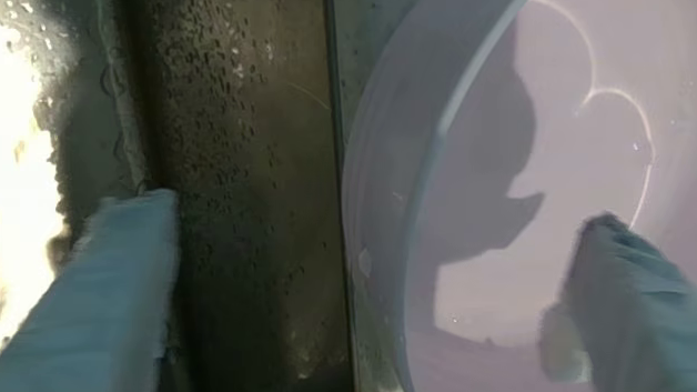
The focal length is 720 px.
Operator: Of point x=83, y=91 and point x=349, y=112, which sits deeper in the scene? Tell me briefly.
Robot: point x=83, y=91
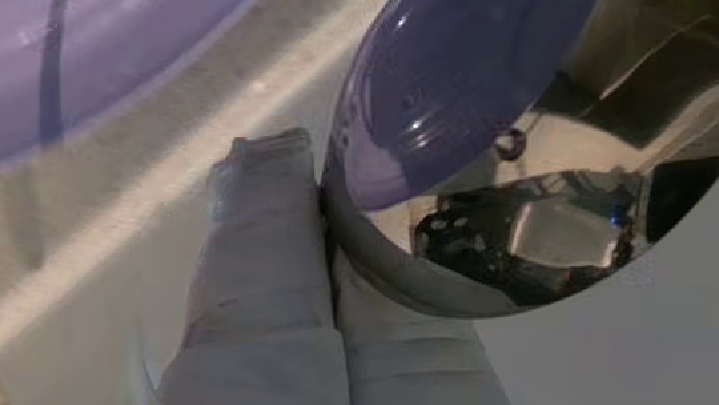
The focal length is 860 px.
Operator: Of point x=87, y=164 and point x=61, y=99, which sits deeper in the scene? Tell me briefly.
Robot: point x=87, y=164
